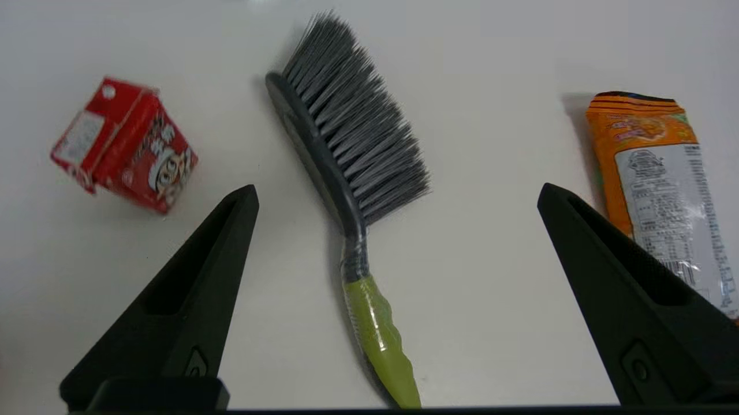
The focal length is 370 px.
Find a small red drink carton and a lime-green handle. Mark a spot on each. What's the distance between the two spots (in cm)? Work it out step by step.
Small red drink carton: pixel (124, 153), depth: about 18.3 cm
Lime-green handle: pixel (379, 332), depth: about 24.8 cm
Difference across the image: about 16.7 cm
Depth difference = 24.8 - 18.3 = 6.5 cm
Straight-line distance = sqrt(difference across the image^2 + depth difference^2) = sqrt(16.7^2 + 6.5^2) = 17.9 cm
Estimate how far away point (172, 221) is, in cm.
25.9
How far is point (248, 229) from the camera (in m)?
0.113
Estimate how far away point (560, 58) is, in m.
0.372
